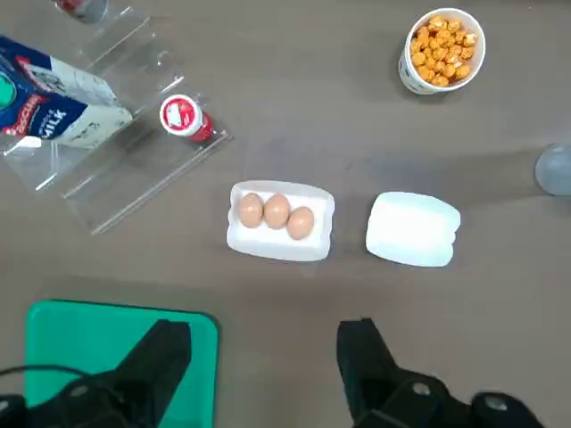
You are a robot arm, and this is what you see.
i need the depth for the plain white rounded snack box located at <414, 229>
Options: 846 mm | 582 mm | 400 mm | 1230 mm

582 mm

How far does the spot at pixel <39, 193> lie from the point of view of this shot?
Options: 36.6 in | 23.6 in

23.6 in

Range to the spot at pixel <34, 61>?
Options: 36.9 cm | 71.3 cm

36.9 cm

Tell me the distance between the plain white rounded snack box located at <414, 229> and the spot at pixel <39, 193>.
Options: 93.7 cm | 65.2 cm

65.2 cm

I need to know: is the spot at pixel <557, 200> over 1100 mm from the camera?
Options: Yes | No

No

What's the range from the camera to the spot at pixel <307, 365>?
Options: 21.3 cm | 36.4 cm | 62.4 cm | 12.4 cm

62.4 cm

